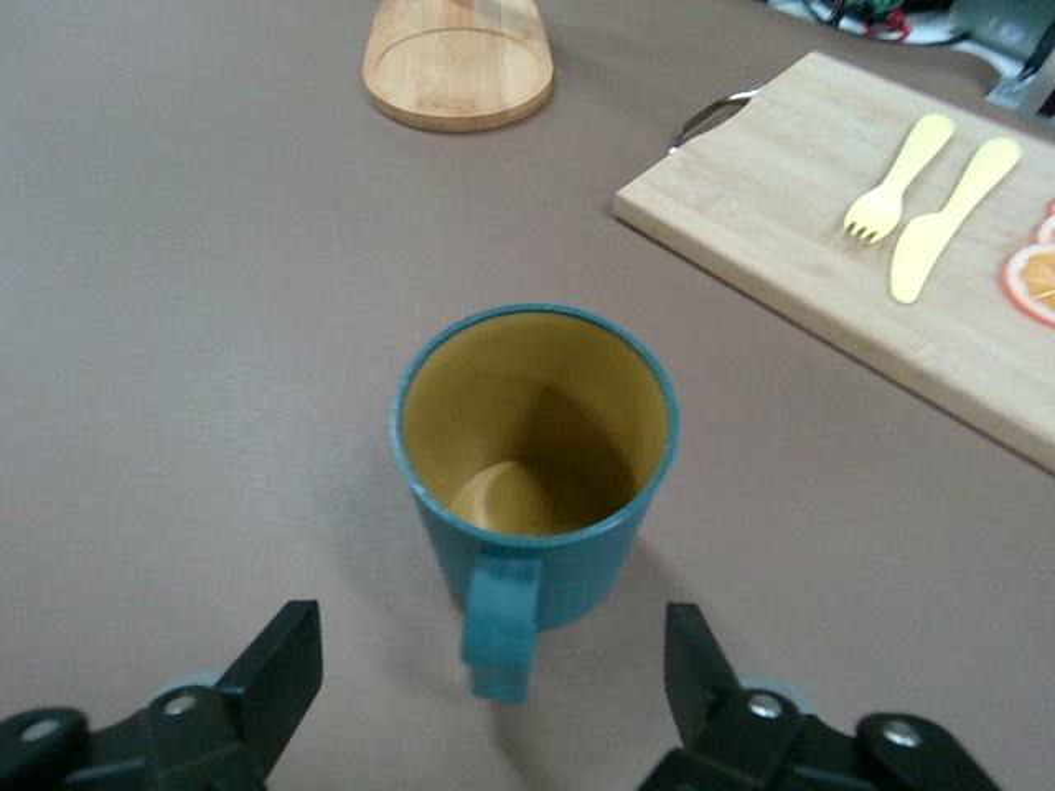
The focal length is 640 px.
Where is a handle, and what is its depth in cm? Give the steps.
Pixel: (500, 635)
Edges: (466, 622), (536, 630)
Size in pixels = √((536 - 466)² + (630 - 622)²) = 70 px
True size ≈ 1.8 cm
Depth = focal length · true size / size in pixels = 640 · 1.8 / 70 = 16.5 cm
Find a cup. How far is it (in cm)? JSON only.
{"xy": [533, 427], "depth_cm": 26.3}
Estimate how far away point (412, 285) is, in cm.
34.6
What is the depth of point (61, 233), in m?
0.367
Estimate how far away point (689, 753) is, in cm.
8.8
